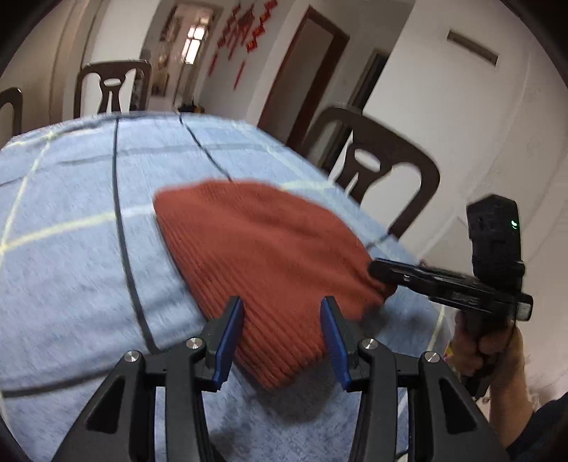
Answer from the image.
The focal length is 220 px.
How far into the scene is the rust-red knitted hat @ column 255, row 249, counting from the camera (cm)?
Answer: Approximately 14.7 cm.
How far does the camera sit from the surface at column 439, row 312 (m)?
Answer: Depth: 0.254 m.
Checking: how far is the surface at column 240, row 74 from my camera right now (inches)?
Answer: The camera is 76.8 in from the surface at column 240, row 74.
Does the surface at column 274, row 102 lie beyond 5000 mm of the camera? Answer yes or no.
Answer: no
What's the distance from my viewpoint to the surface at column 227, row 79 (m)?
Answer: Approximately 2.139 m.
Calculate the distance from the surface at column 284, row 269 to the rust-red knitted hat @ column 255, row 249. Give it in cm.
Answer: Close to 2.4 cm.
